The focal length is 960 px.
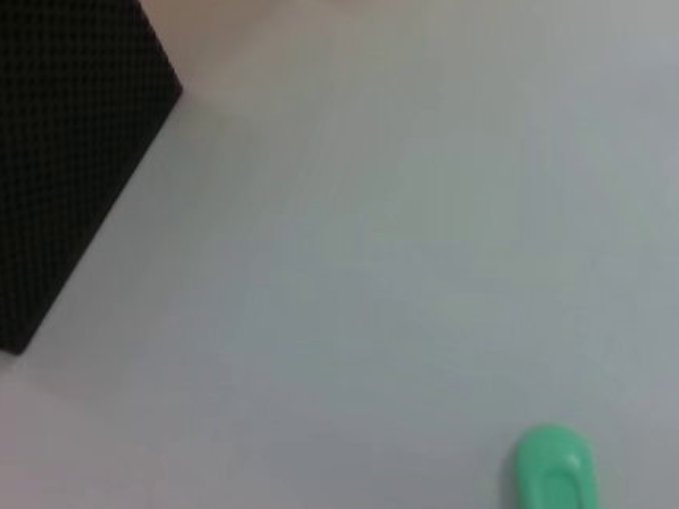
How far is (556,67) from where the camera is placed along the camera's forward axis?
0.225m

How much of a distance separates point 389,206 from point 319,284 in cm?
2.4

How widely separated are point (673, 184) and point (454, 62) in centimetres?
5.7

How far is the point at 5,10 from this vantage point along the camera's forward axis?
149 millimetres

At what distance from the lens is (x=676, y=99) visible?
221mm

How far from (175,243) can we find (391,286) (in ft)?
0.163

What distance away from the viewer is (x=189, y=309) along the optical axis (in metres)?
0.214

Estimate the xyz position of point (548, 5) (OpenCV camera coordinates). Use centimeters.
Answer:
(5.0, -6.0, 22.9)

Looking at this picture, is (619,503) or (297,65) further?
(297,65)

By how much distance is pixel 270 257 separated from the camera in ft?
0.710

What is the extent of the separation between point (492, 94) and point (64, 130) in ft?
0.319

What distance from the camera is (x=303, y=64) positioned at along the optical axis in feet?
0.750

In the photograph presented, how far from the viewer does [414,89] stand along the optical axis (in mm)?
225

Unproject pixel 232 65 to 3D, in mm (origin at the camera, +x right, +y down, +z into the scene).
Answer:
(-26, -45, 229)

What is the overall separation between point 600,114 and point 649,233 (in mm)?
30

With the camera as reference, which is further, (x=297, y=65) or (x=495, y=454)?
(x=297, y=65)

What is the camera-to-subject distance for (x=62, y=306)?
21.6cm

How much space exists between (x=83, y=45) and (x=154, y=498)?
93 mm

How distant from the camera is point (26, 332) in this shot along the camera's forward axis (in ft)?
0.685

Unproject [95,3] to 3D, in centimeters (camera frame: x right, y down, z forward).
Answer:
(-4.3, -4.5, 17.3)
